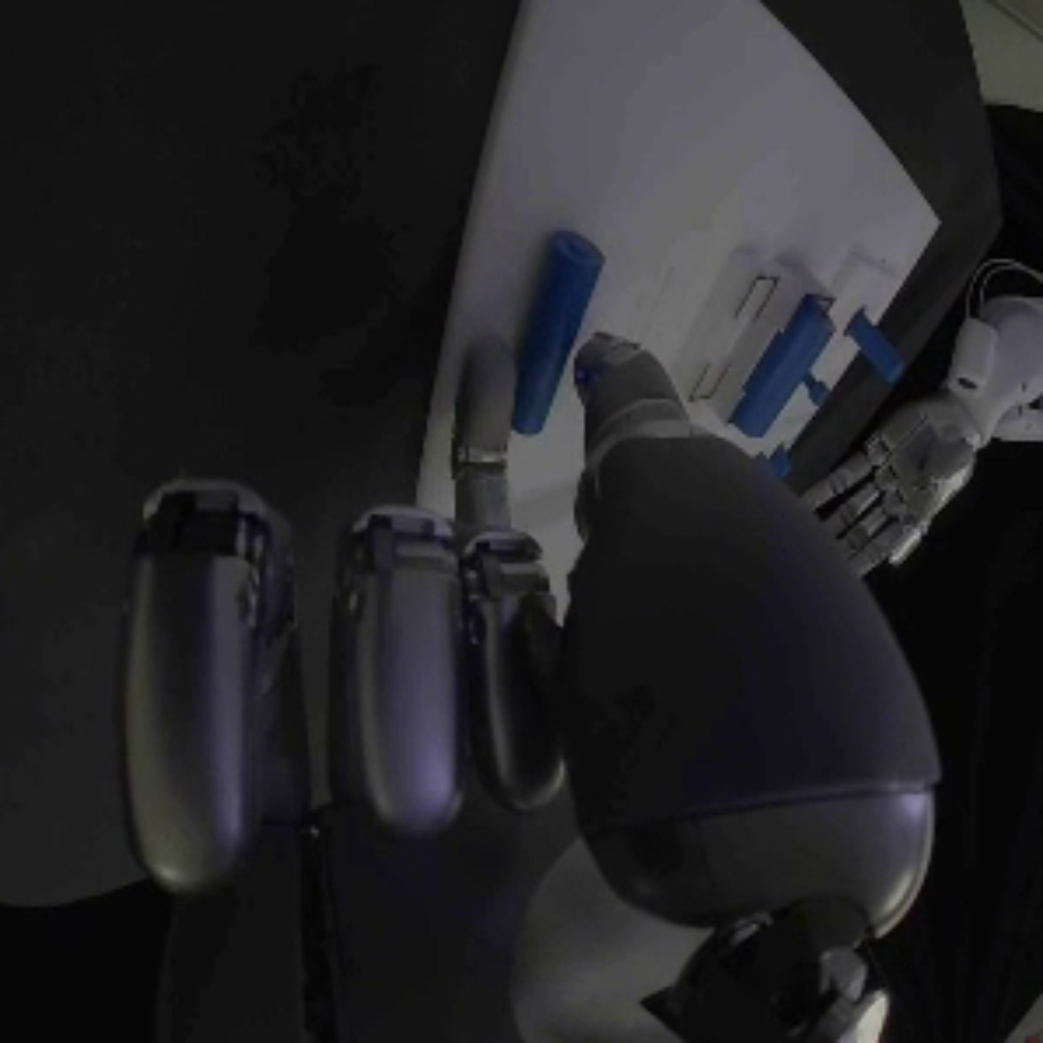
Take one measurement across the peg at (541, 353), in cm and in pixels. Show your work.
Actual size ≈ 5.6 cm
Opposite edges: (515, 433), (580, 237)
Apparent size = sqrt((580 - 515)^2 + (433 - 237)^2) = 206 px
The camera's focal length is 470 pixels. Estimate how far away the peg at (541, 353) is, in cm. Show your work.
Depth = focal length * actual size / apparent size = 470 * 5.6 / 206 = 12.8 cm
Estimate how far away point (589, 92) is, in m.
0.098
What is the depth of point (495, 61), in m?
0.084
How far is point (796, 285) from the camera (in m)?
0.185
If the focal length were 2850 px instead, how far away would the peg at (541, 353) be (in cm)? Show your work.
Depth = focal length * actual size / apparent size = 2850 * 5.6 / 206 = 77.5 cm
